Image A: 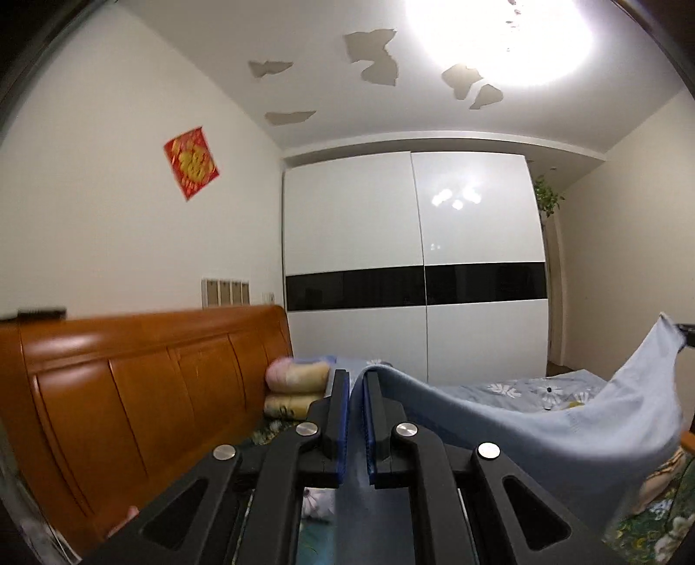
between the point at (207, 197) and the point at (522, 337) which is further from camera The point at (522, 337)
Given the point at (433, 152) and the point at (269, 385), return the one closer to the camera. The point at (269, 385)
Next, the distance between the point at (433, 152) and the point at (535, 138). Around 3.9 feet
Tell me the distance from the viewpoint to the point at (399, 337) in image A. Around 6.4 feet
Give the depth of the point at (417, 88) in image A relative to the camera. Around 4.7 feet
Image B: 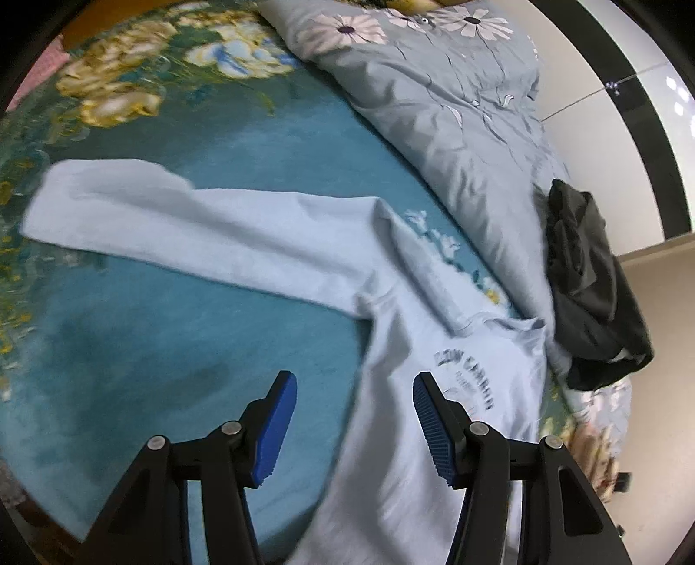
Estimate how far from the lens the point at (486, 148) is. Around 1.2 feet
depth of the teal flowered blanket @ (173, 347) Around 0.5 feet
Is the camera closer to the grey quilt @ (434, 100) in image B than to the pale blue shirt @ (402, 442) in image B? No
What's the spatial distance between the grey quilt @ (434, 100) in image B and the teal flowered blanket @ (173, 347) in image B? Around 1.4 feet
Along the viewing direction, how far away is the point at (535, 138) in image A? Around 5.9 feet
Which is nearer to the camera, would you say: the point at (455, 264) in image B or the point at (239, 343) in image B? The point at (239, 343) in image B
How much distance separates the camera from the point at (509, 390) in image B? Around 1.1 feet
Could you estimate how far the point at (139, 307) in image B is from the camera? Around 0.5 feet
